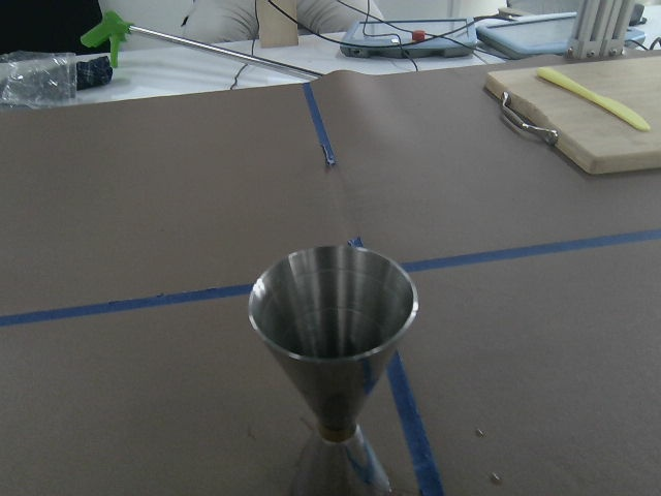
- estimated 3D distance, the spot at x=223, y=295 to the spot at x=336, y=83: 40.0 cm
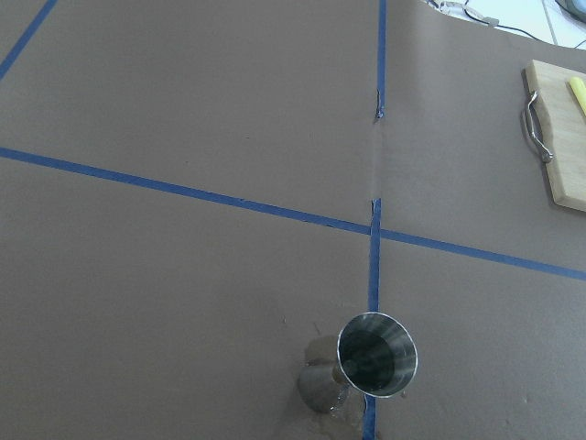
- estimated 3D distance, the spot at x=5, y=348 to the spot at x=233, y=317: 16.8 cm
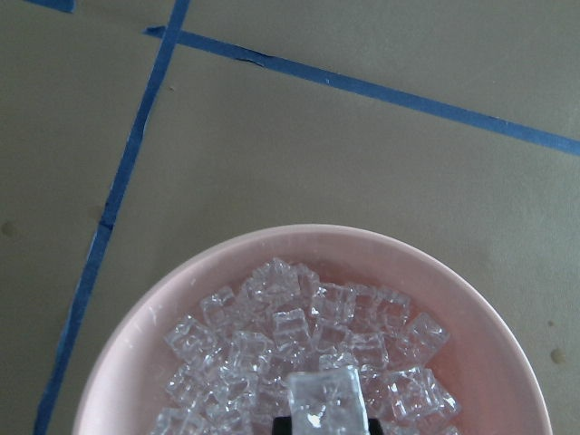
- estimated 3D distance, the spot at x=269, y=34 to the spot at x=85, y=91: 13.4 cm
